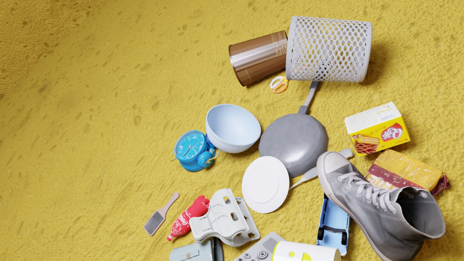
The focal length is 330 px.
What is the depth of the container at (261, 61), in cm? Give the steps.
Opposite edges: (229, 59), (287, 43)
Physical size across the line of sight ≈ 17.8 cm
Size in the image = sqrt((287 - 229)^2 + (59 - 43)^2) = 60 px
Depth = focal length * physical size / size in the image = 330 * 17.8 / 60 = 97.9 cm
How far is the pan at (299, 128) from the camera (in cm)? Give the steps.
Opposite edges: (319, 84), (258, 146)
Physical size across the line of sight ≈ 22.2 cm
Size in the image = sqrt((319 - 258)^2 + (146 - 84)^2) = 87 px
Depth = focal length * physical size / size in the image = 330 * 22.2 / 87 = 84.2 cm
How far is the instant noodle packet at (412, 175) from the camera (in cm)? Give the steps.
Opposite edges: (375, 160), (448, 187)
Physical size across the line of sight ≈ 15.1 cm
Size in the image = sqrt((448 - 375)^2 + (187 - 160)^2) = 78 px
Depth = focal length * physical size / size in the image = 330 * 15.1 / 78 = 63.9 cm
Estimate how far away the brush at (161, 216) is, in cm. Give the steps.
Opposite edges: (178, 192), (147, 232)
Physical size across the line of sight ≈ 14.1 cm
Size in the image = sqrt((178 - 147)^2 + (232 - 192)^2) = 51 px
Depth = focal length * physical size / size in the image = 330 * 14.1 / 51 = 91.2 cm
